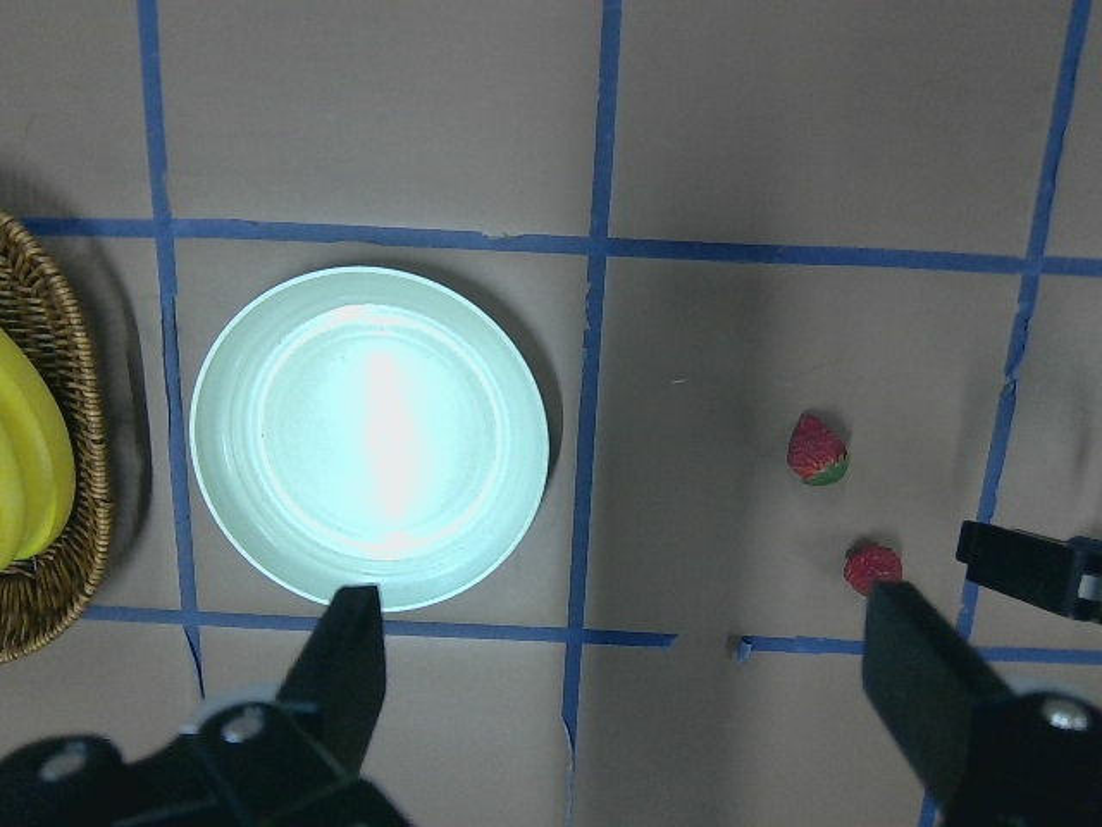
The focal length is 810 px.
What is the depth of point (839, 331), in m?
0.449
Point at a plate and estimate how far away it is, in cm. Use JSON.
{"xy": [369, 421], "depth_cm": 45.9}
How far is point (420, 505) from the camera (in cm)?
47.1
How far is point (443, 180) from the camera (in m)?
0.431
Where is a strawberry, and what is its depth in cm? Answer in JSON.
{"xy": [817, 452], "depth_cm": 44.2}
